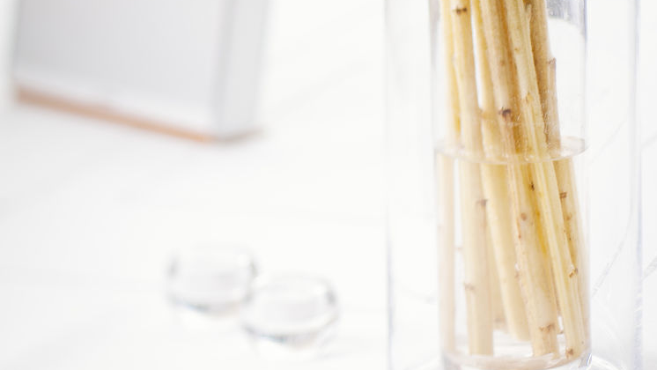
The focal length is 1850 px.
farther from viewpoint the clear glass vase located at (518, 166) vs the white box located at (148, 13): white box
